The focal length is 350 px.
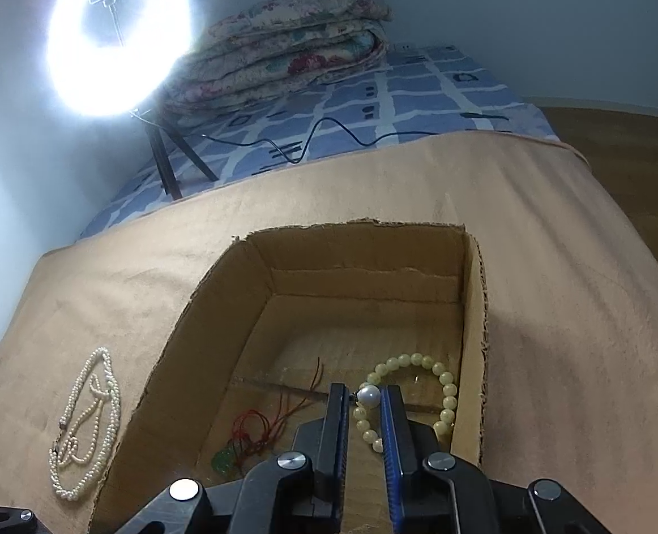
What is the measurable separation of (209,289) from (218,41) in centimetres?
94.6

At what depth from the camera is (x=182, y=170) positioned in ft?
2.269

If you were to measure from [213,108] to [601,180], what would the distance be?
3.990 feet

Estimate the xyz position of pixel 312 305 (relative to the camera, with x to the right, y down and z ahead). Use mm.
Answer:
(-12, 29, 264)

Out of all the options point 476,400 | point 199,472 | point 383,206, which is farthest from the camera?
point 383,206

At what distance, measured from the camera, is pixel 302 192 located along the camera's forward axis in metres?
0.412

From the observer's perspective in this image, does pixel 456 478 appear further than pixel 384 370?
No

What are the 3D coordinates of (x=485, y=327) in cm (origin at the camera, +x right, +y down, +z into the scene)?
(6.9, 2.6, 14.1)

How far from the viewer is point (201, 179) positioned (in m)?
0.600

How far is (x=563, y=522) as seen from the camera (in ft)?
0.144

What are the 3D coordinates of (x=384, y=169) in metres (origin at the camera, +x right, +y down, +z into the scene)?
(0.064, -0.116, 0.398)

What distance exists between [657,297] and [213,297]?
1.103 feet

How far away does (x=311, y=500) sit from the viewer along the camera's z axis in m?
0.067

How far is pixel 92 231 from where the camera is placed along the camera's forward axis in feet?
2.186

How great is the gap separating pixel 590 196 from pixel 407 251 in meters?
0.240

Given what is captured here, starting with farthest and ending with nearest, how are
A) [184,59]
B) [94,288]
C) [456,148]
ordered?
[184,59], [94,288], [456,148]

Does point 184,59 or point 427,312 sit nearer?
point 427,312

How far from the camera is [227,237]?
1.277ft

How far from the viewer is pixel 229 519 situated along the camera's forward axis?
6.2 centimetres

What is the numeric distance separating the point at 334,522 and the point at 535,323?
0.197m

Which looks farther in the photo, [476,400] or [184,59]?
[184,59]

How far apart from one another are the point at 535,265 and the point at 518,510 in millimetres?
224

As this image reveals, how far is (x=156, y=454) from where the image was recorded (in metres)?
0.167
